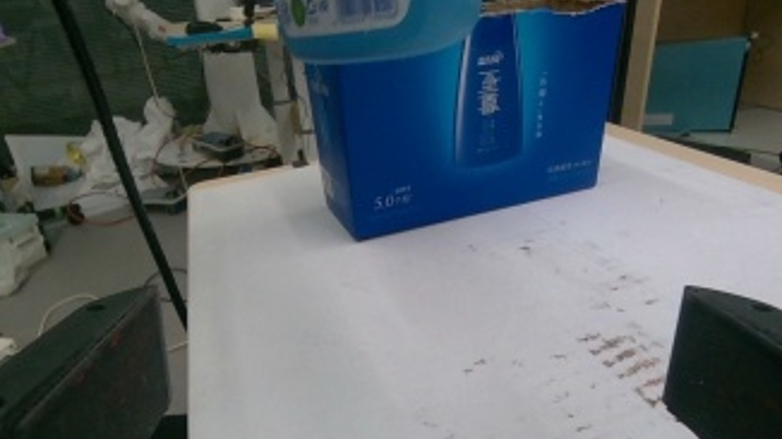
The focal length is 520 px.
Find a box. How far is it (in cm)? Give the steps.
Position in the image: (461, 128)
Endpoints: (319, 147), (609, 81)
Apparent size = sqrt((609 - 319)^2 + (147 - 81)^2) = 297 px
Actual size: about 25.8 cm
Depth = focal length * actual size / apparent size = 520 * 25.8 / 297 = 45.2 cm
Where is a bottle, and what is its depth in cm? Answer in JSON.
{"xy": [344, 22], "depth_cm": 17.4}
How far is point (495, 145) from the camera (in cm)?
44.6
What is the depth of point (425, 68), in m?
0.40
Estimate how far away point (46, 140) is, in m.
2.81
